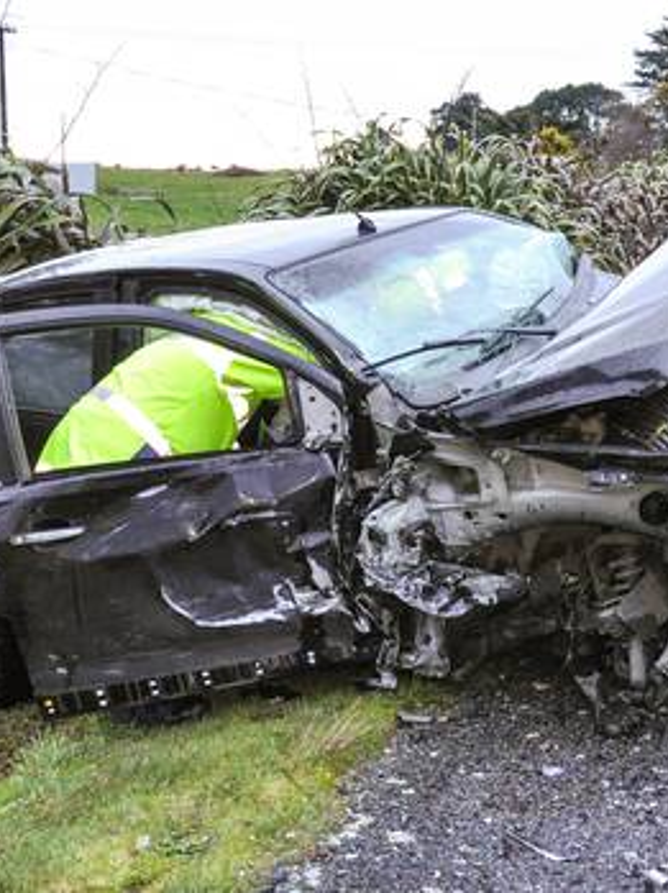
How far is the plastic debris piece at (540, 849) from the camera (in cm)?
312.1
